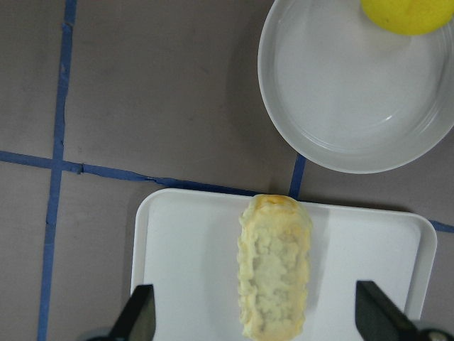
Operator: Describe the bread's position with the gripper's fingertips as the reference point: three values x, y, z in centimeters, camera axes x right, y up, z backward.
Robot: [3.2, 1.0, -13.4]
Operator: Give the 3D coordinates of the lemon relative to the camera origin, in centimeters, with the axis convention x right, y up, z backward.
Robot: [14.1, 12.4, -26.6]
